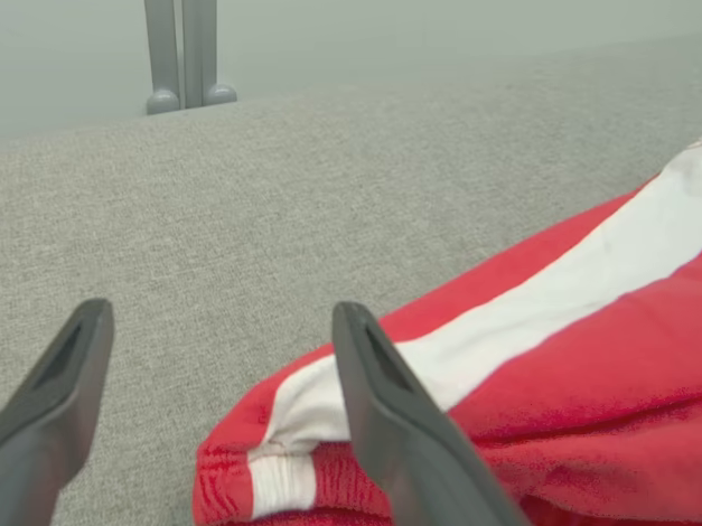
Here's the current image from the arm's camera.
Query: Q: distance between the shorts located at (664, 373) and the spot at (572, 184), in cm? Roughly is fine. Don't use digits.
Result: Eighteen centimetres
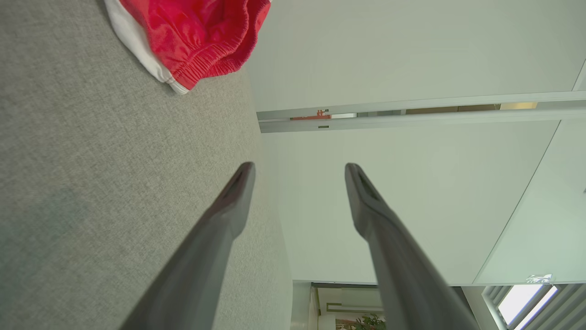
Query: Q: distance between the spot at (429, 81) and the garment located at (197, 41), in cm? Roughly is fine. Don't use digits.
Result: Sixty-seven centimetres
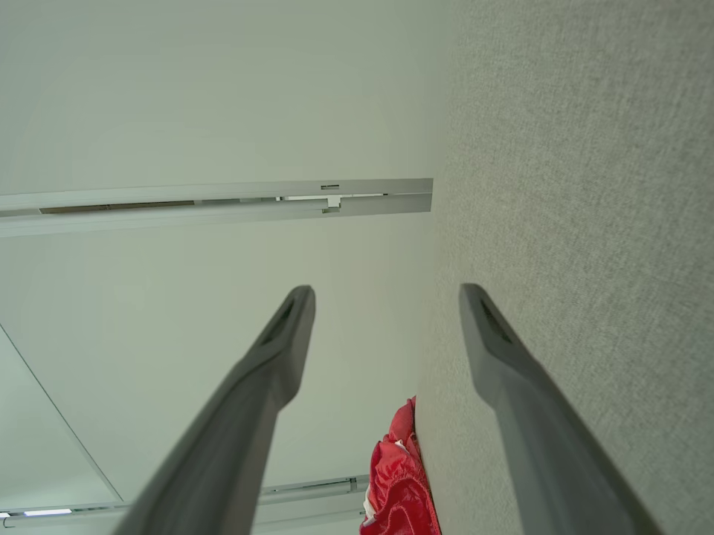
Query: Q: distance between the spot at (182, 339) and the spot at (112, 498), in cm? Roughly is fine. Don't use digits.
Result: Seventy centimetres
